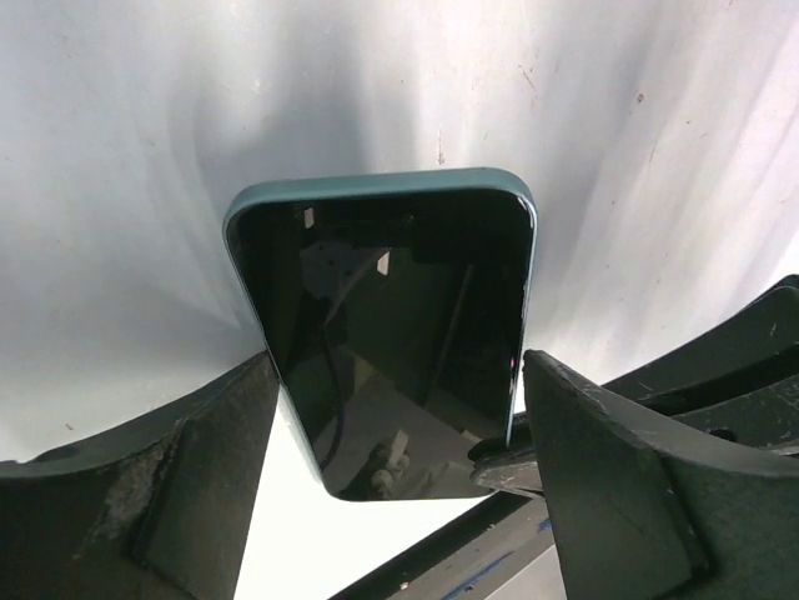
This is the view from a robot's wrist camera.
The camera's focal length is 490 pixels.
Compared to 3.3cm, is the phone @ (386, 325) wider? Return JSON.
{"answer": true}
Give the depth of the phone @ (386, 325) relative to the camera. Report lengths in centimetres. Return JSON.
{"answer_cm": 13.4}
